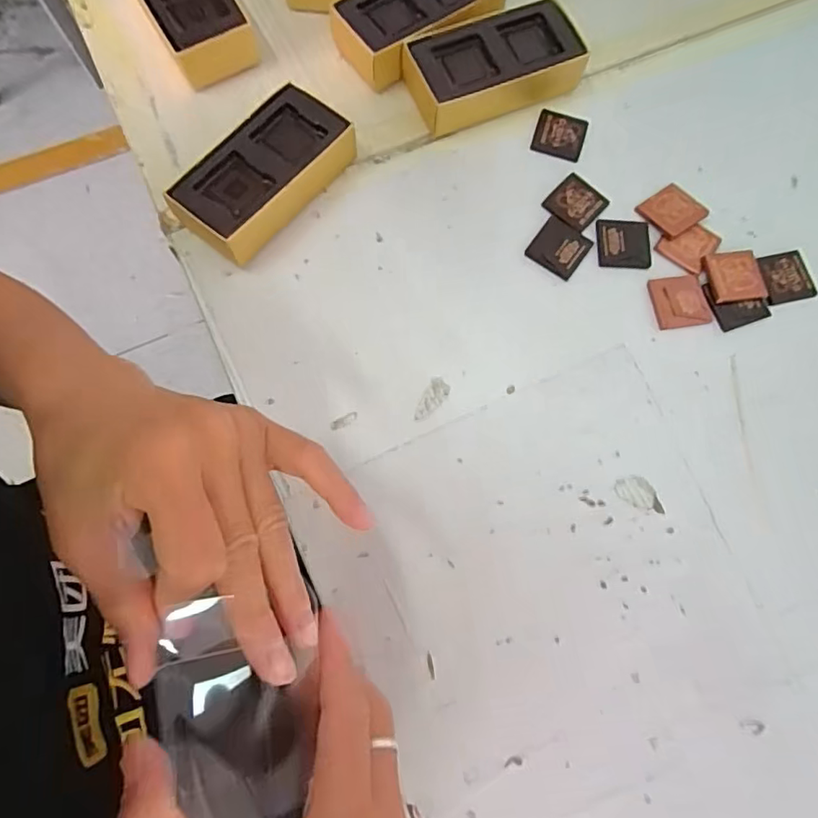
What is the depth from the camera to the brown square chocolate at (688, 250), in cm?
36.4
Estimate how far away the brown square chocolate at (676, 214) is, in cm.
36.7
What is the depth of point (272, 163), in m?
0.334
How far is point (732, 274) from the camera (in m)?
0.349
